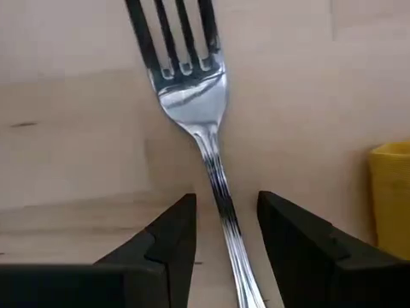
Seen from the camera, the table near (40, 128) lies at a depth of 11.2 cm.
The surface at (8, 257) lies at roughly 12.0 cm from the camera.
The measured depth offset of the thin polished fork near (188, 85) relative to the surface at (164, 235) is 3.9 cm.
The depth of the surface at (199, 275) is 12.6 cm.
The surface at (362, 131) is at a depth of 12.0 cm.
